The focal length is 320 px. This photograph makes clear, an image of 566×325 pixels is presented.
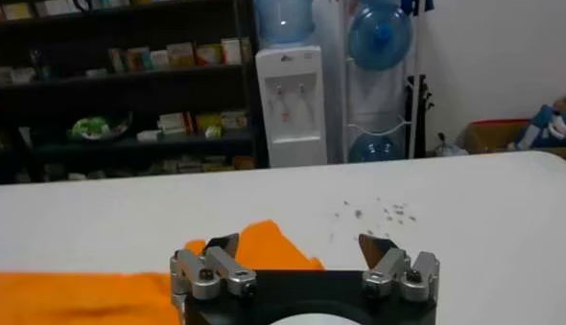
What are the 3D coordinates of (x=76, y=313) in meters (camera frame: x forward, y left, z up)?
(0.329, 0.217, -0.159)

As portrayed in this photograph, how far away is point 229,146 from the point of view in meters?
1.951

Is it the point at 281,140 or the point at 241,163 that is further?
the point at 241,163

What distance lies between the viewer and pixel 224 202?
1.631 feet

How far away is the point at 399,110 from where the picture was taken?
1.797 meters

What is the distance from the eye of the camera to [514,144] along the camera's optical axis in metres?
1.672

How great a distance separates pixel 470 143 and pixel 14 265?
6.339 feet

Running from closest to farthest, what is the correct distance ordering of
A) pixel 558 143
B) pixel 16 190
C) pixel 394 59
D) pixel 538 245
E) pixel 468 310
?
1. pixel 468 310
2. pixel 538 245
3. pixel 16 190
4. pixel 394 59
5. pixel 558 143

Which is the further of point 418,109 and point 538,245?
point 418,109

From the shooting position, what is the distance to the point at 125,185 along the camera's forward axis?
59.0 cm

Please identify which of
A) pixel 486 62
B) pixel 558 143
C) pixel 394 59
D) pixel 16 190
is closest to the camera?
pixel 16 190

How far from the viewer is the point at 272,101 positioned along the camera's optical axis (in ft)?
4.896

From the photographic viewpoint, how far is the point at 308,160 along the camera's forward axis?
161.0 centimetres

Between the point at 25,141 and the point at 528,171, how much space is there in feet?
7.394

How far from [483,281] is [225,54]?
1461mm

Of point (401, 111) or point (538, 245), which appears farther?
point (401, 111)

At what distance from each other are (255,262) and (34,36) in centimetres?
221.4

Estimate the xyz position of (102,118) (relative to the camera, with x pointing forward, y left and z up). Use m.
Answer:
(1.825, 1.040, 0.253)

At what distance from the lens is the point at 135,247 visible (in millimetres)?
421

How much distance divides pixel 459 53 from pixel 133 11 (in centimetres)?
173.9

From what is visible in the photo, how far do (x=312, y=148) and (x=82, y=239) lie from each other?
1.216 metres

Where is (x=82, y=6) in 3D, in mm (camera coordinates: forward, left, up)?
(1461, 921, 715)

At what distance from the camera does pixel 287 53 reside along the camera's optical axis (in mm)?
1388
